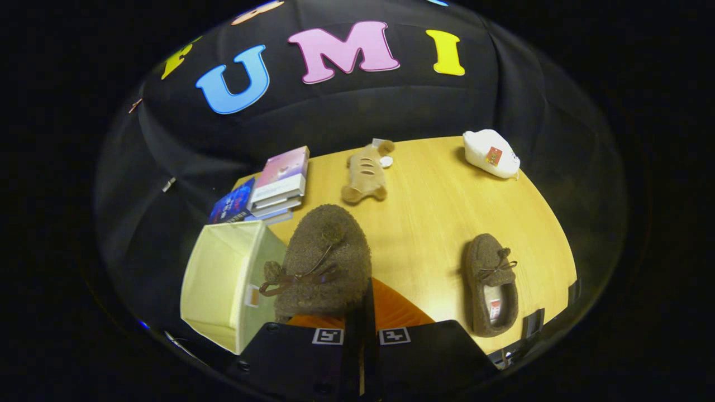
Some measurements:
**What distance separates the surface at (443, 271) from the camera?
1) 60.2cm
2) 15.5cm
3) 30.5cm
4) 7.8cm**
3

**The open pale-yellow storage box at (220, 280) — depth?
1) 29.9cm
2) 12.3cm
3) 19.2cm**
1

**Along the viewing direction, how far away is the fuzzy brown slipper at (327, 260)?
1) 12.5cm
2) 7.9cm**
1

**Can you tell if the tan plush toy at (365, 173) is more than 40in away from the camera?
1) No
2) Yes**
1

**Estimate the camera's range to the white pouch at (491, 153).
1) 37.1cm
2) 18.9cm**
1

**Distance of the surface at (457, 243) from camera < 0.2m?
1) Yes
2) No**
2

